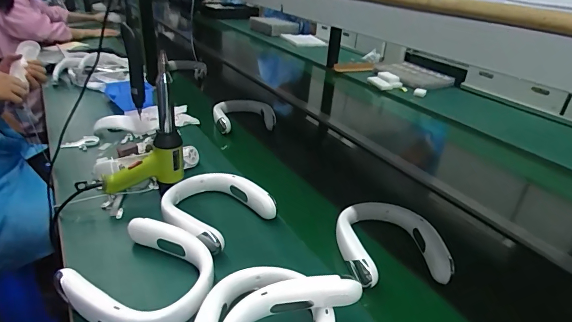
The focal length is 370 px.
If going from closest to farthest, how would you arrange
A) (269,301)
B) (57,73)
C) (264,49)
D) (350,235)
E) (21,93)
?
1. (269,301)
2. (350,235)
3. (21,93)
4. (57,73)
5. (264,49)

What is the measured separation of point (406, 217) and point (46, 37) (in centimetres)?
179.4

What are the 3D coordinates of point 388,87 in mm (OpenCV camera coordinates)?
(470, -336, 1686)

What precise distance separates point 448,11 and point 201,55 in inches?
72.67

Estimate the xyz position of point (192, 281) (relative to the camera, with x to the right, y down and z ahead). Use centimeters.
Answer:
(-14.7, 18.8, 57.3)

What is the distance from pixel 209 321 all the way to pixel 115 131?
2.361ft

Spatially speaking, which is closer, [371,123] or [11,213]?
[11,213]

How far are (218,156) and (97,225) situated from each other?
425 millimetres

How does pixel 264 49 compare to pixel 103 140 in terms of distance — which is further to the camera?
pixel 264 49

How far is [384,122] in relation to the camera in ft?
7.202

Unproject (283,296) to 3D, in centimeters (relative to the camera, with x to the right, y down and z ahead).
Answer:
(-0.3, 18.2, 49.2)

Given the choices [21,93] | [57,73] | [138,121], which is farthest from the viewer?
[57,73]

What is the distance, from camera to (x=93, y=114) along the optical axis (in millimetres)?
1119

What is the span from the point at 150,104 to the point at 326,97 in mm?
1082

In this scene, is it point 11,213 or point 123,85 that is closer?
point 11,213

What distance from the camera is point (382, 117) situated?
213.8 centimetres

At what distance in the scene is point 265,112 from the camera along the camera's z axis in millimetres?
1296

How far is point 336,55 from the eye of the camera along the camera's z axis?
2.192 meters

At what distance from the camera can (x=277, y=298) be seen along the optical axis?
1.612ft

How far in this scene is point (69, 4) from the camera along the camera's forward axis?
2.323m

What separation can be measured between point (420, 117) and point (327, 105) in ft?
1.890

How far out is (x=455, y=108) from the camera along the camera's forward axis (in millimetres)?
1540

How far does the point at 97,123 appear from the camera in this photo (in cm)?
104.7
